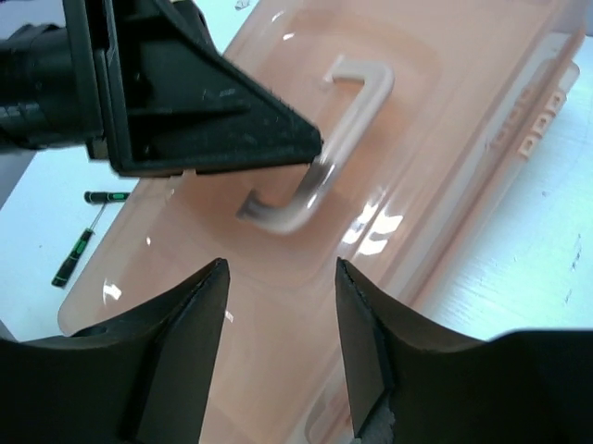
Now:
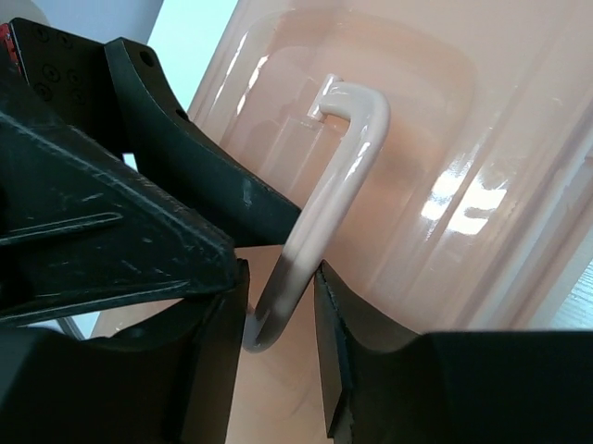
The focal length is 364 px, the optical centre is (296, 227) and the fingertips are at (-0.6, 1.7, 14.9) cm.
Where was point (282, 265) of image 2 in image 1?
[316, 169]
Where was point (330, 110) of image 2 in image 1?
[343, 76]
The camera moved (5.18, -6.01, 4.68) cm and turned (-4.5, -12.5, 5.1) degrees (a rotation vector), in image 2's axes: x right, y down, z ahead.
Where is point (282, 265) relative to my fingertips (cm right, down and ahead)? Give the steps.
In image 1: (316, 169)
Lens distortion: small
Without the rotation = (316, 169) rotated by (4.5, 12.5, -5.1) degrees = (392, 131)
Disparity in y = 131 − 265 = -134 px
Pixels from centre = 131 − 227 = -96 px
Depth = (focal length × move down − pixels from centre × move ahead) ÷ disparity = (364 × (-6.01) − (-96) × 4.68) ÷ (-134) = (-2187.64 − (-449.28)) ÷ (-134) = -1738.36 ÷ (-134) = 13.0 cm
Right of the camera = (x − centre x) × depth ÷ focal length = (282 − 296) × 13.0 ÷ 364 = -0.5 cm
Down from the camera = (y − centre y) × depth ÷ focal length = (265 − 227) × 13.0 ÷ 364 = 1.4 cm
Offset = (right, down, depth) − fingertips = (-0.5, 1.4, 13.0) − (-0.6, 1.7, 14.9) = (0.1, -0.3, -1.9) cm
Between the fingers? maybe
